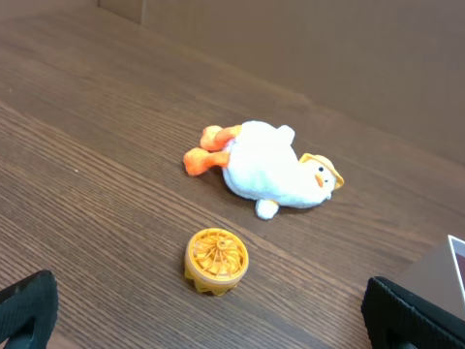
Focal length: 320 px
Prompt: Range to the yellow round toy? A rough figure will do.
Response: 25cm

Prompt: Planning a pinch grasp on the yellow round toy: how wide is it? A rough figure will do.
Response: 5cm

